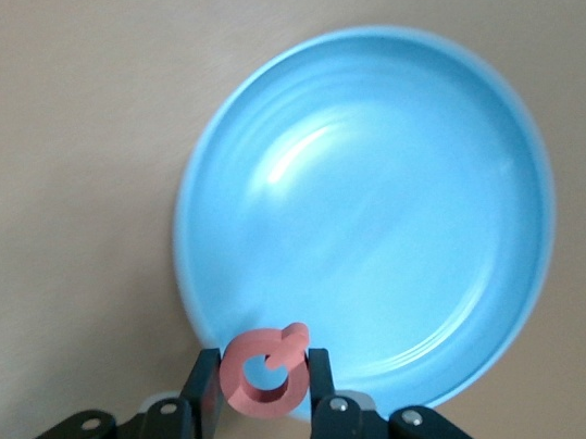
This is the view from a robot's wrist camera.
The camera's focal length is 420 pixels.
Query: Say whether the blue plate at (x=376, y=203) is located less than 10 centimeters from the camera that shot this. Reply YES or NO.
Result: NO
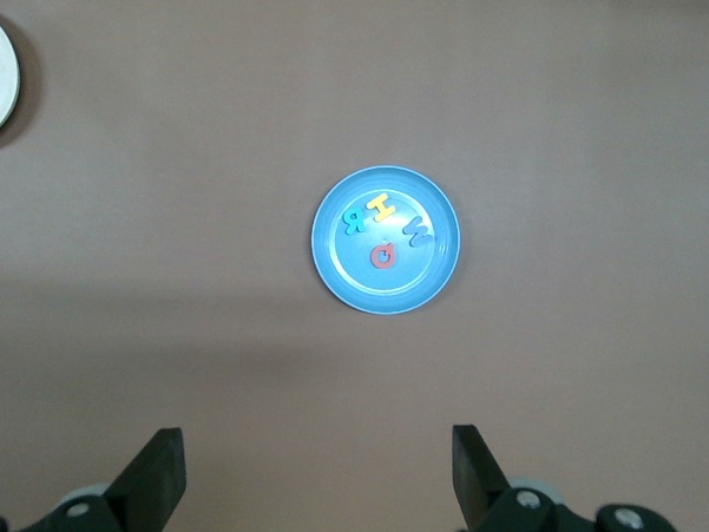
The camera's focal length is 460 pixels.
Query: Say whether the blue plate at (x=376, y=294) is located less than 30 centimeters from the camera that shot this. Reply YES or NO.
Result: NO
